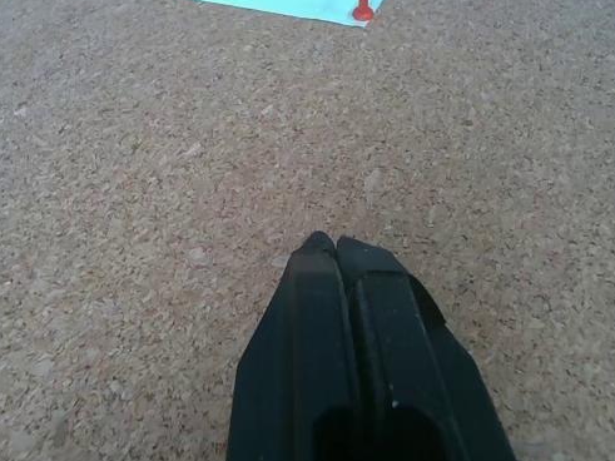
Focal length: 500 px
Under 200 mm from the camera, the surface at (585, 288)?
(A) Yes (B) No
(A)
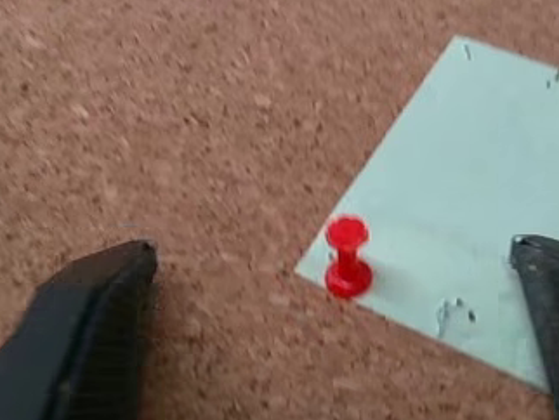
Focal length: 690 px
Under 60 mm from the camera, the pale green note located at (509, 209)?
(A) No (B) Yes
(A)
